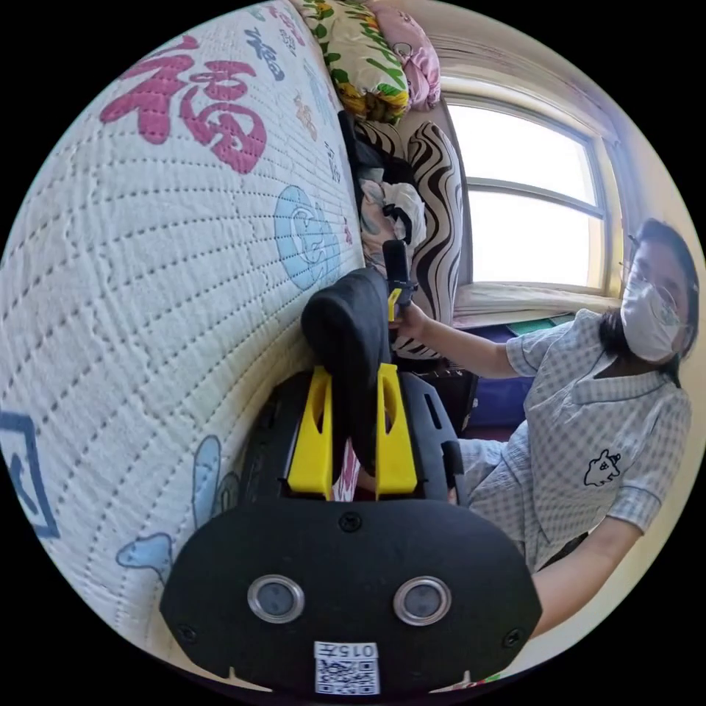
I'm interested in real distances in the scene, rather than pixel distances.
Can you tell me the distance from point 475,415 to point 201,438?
1086mm

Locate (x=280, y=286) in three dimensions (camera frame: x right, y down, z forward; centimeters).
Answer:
(-4.8, -4.8, 12.2)

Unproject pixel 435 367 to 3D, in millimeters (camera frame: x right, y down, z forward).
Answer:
(336, 24, 831)

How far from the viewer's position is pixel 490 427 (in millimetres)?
923

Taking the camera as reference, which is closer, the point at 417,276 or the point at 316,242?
the point at 316,242

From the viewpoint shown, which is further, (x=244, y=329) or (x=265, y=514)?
(x=244, y=329)

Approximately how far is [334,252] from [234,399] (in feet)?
0.73

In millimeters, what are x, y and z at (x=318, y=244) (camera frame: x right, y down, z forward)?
(-38, -118, 187)

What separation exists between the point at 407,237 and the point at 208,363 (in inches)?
23.87

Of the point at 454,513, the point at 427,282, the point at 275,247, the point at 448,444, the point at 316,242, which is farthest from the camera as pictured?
the point at 427,282

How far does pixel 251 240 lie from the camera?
9.1 centimetres

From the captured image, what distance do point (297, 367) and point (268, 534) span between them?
113 mm

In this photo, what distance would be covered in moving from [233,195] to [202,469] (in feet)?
0.41

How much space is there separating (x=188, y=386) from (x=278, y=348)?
0.06 m

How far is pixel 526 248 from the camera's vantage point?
1146mm

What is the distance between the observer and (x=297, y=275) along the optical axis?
14.4 centimetres

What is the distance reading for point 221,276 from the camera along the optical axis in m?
0.07

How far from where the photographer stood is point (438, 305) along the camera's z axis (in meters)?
0.67

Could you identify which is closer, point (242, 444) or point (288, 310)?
point (242, 444)

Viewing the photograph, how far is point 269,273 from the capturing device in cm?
10.9

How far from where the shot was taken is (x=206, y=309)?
6.8cm

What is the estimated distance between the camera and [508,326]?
1.05m

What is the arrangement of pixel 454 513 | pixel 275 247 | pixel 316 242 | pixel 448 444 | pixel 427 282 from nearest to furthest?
pixel 454 513 < pixel 448 444 < pixel 275 247 < pixel 316 242 < pixel 427 282
